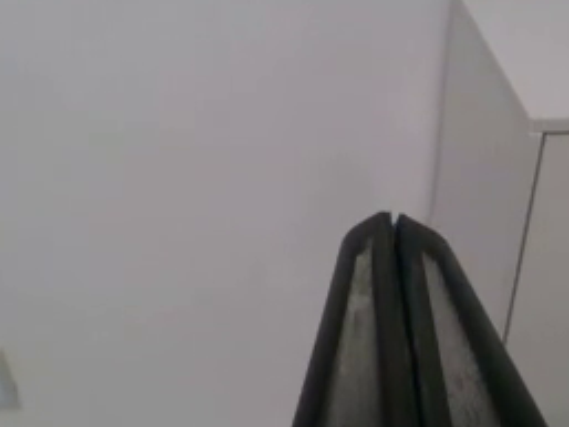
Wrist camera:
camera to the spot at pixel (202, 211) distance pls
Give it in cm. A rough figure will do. It's roughly 74 centimeters from the lens.
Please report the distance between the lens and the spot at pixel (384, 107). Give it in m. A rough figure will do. Close to 0.68 meters.
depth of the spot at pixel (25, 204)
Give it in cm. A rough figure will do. About 73 centimeters.
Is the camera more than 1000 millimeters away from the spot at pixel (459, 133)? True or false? false
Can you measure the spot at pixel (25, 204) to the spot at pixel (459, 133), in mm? I'd say 427 millimeters.
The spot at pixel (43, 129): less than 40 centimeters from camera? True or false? false
